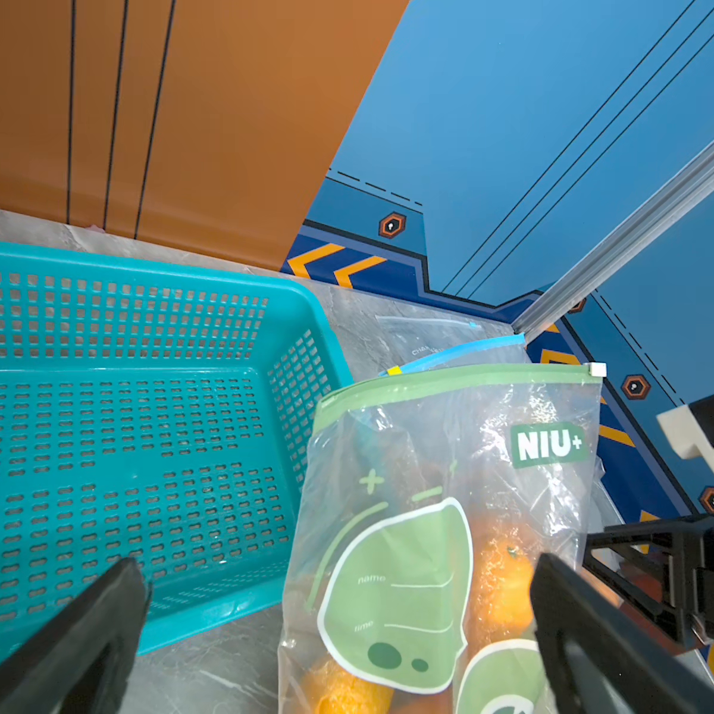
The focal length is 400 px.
How far forward until the jaws are level with the teal basket at [28, 419]? I need it in mm.
Answer:
About 202 millimeters, forward only.
I'm aiming for the teal basket at [28, 419]: left or right from here?
Answer:
My answer: left.
